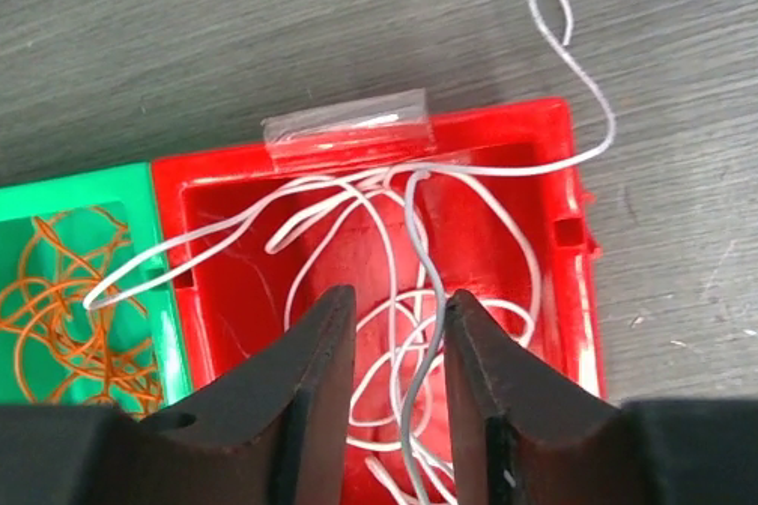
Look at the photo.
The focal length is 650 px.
(1) Which way is the glossy red bin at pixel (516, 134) from the gripper, left or right?
Solution: Right.
(2) How far does the hand need to go straight ahead to be even with the glossy red bin? Answer in mm.
Solution: 45 mm.
